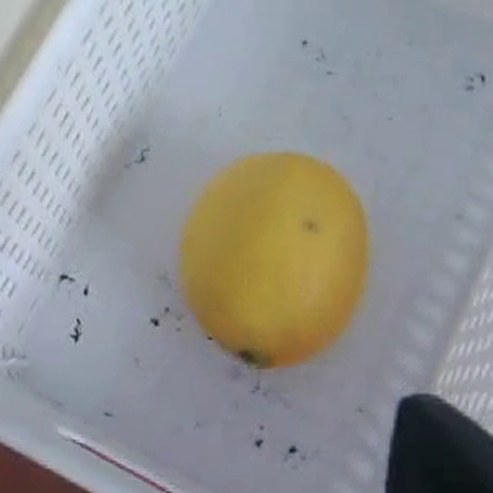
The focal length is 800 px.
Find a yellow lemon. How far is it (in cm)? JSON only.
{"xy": [275, 231], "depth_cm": 23.0}
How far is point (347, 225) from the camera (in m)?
0.248
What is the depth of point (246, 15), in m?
0.302
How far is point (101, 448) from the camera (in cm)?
22.1
